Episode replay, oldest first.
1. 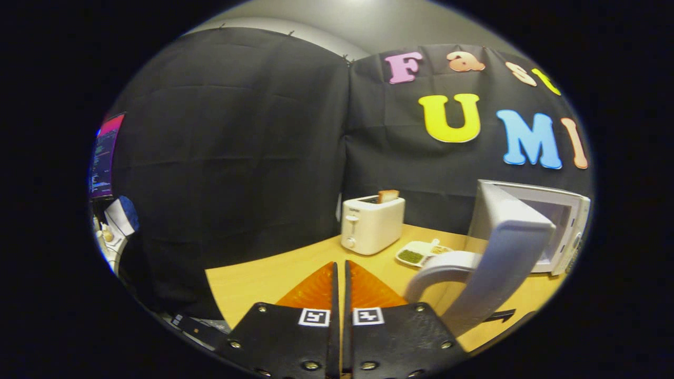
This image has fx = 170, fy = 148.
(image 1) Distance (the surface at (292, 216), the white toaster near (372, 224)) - 49 cm
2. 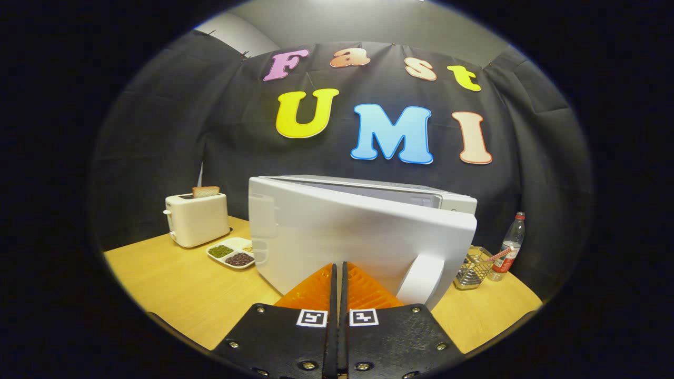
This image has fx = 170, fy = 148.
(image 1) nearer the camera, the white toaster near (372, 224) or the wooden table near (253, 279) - the wooden table
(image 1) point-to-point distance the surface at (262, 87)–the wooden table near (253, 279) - 86 cm
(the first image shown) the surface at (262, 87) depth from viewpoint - 59 cm
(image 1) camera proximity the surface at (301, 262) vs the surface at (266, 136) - the surface at (301, 262)
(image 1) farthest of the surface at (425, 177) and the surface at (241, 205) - the surface at (425, 177)
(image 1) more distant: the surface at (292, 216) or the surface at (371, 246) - the surface at (292, 216)
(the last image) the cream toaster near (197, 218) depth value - 36 cm
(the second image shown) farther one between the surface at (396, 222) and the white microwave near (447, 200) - the white microwave near (447, 200)
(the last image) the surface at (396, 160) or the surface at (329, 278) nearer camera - the surface at (329, 278)
